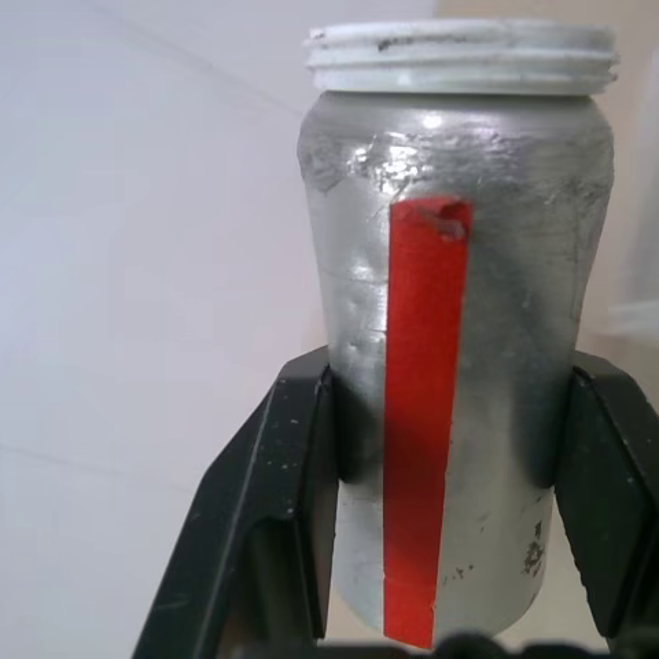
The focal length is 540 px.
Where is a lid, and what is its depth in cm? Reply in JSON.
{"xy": [540, 58], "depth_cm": 5.9}
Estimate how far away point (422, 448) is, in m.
0.075
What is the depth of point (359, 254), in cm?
6.8
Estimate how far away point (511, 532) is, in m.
0.086
